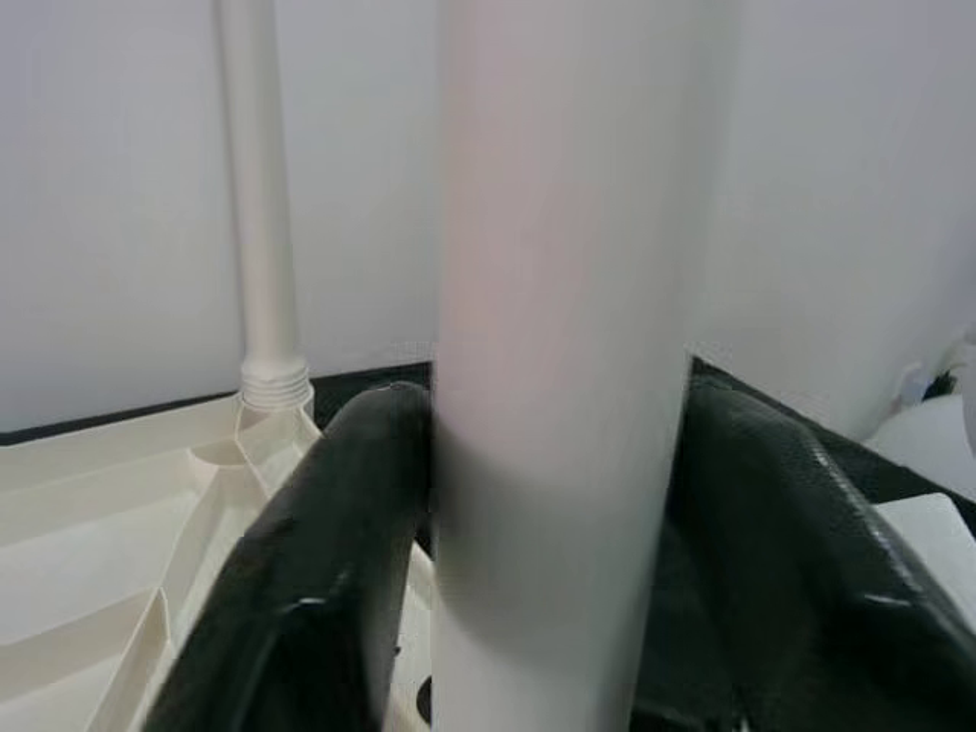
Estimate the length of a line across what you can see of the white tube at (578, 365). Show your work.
True size ≈ 3.2 cm
Endpoints: (438, 363), (685, 368)
Size in the image = √((685 − 438)² + (368 − 363)²) = 247 px
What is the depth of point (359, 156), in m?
0.49
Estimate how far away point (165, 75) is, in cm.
40.2
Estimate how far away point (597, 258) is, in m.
0.07
